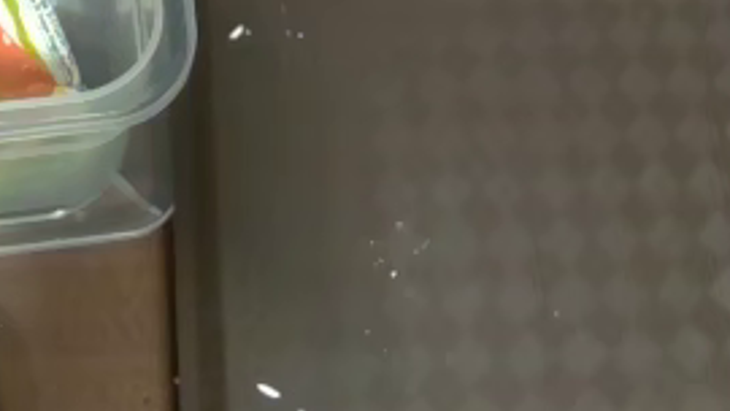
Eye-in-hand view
How far from the camera would you say the surface at <336, 379> is?
26.2 cm.

What's the z-distance of the surface at <677, 396> from the camera?
29.1 cm.

How far do you reckon the surface at <314, 325> is from the surface at <296, 263>?
1.9 cm.

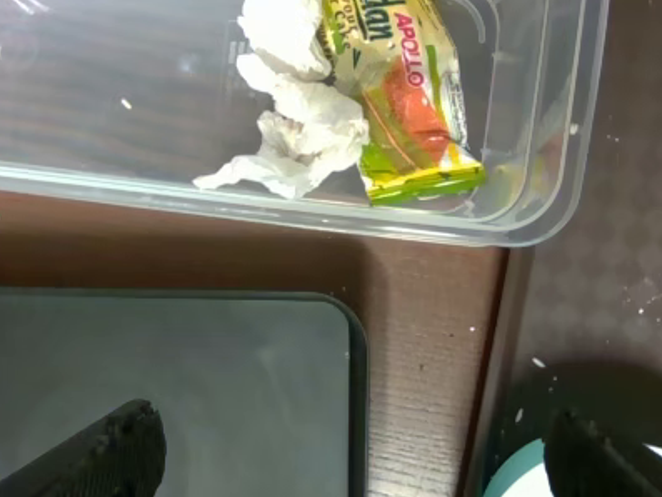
How far from the camera would you say the surface at <230, 439> is?
27.4 cm.

What's the z-distance of the surface at <386, 90> from the camera?
24.5 cm.

How far do you reckon the surface at <561, 84> is from the surface at <386, 90>?
9.6 cm.

